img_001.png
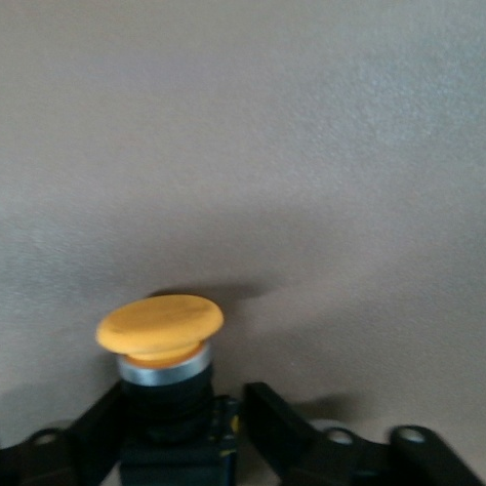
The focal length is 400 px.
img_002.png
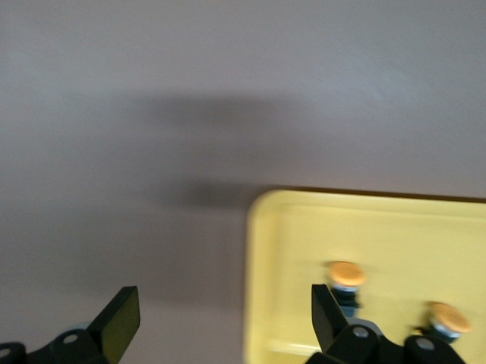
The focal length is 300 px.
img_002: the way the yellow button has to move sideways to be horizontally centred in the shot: left.
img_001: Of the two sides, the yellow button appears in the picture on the left.
